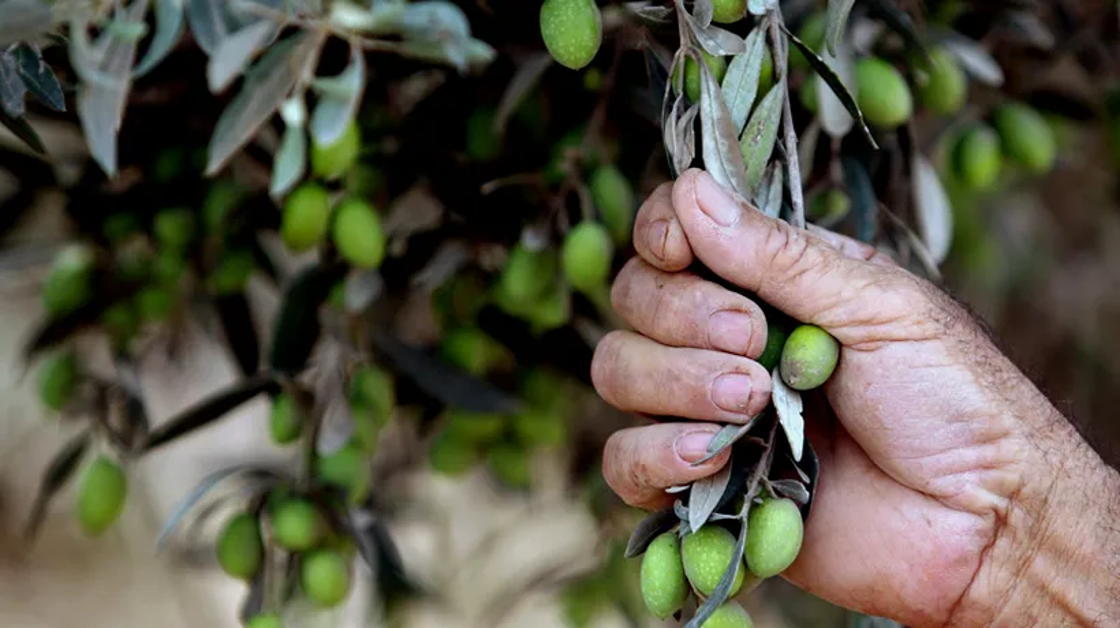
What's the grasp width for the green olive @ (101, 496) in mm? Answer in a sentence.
The physical width of the green olive @ (101, 496) comes out to 15 mm.
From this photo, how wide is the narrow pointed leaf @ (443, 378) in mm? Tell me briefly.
Measured across, the narrow pointed leaf @ (443, 378) comes to 11 mm.
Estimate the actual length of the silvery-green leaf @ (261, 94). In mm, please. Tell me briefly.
End to end, the silvery-green leaf @ (261, 94) spans about 43 mm.
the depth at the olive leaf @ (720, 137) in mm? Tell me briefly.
The depth of the olive leaf @ (720, 137) is 458 mm.
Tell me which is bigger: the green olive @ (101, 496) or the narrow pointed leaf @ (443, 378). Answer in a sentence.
Comparing the green olive @ (101, 496) with the narrow pointed leaf @ (443, 378) by longest dimension, the larger is the narrow pointed leaf.
